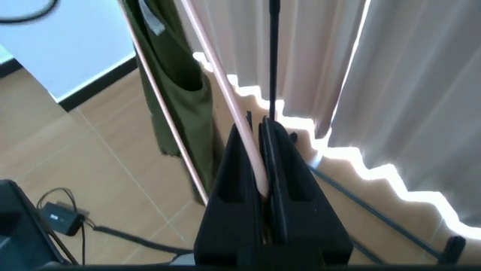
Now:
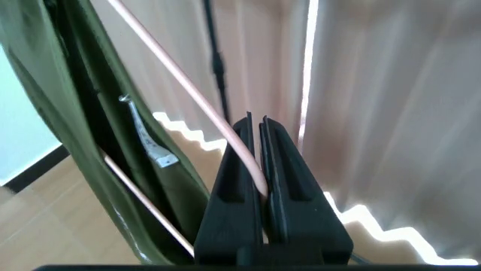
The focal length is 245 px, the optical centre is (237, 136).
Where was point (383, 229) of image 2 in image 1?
[409, 190]
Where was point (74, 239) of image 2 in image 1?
[116, 156]
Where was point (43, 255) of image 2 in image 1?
[91, 166]
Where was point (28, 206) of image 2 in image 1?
[78, 124]
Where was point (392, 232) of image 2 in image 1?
[418, 194]
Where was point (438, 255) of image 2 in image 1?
[460, 221]
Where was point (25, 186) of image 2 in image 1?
[76, 106]
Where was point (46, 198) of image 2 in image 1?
[92, 119]
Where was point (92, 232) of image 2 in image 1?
[131, 153]
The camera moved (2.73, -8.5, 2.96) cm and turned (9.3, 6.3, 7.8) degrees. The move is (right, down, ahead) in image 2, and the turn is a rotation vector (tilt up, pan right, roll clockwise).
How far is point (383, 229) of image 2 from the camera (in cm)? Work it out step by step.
In image 1: (409, 190)
Lens distortion: small
With the camera's turn undone = (409, 190) rotated by (-9.3, -6.3, -7.8) degrees = (386, 206)
Disparity in y = 206 − 229 = -23 px
Pixels from centre = 206 − 136 = 70 px
Depth = (focal length × move down − pixels from centre × move ahead) / disparity = (245 × (-8.5) − 70 × 2.96) / (-23) = (-2082.5 − 207.2) / (-23) = -2289.7 / (-23) = 99.6 cm
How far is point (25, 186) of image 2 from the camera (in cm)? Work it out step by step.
In image 1: (76, 106)
Lens distortion: small
With the camera's turn undone = (76, 106) rotated by (-9.3, -6.3, -7.8) degrees = (34, 171)
Disparity in y = 171 − 186 = -15 px
Pixels from centre = 171 − 136 = 35 px
Depth = (focal length × move down − pixels from centre × move ahead) / disparity = (245 × (-8.5) − 35 × 2.96) / (-15) = (-2082.5 − 103.6) / (-15) = -2186.1 / (-15) = 145.7 cm
